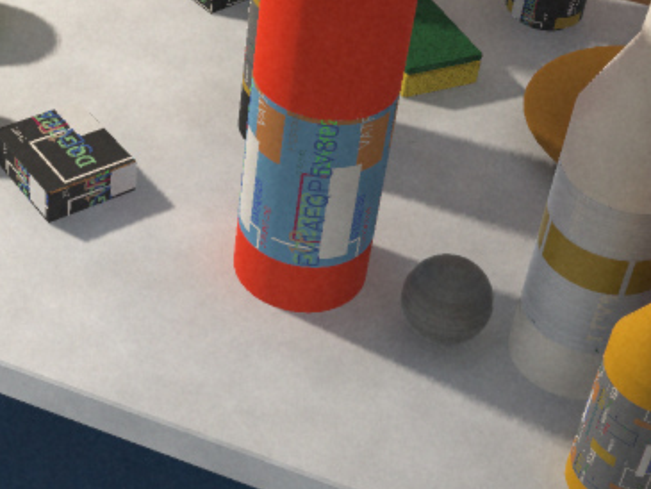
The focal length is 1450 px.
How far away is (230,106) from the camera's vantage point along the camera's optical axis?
1.087 m

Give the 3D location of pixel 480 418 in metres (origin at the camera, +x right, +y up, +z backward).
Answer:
(0.091, -0.103, -0.888)

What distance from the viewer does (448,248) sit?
997 mm

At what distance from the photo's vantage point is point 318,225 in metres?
0.885

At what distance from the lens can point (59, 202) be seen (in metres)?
0.962

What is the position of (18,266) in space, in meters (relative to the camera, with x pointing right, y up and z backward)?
(-0.199, -0.015, -0.934)

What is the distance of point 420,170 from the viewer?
105.6 centimetres

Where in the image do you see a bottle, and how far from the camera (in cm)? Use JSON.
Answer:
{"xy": [625, 175], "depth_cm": 79.5}

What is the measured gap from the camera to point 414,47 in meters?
1.121

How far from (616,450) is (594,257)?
0.349 feet

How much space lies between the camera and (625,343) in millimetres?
782

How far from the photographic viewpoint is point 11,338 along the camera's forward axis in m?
0.888
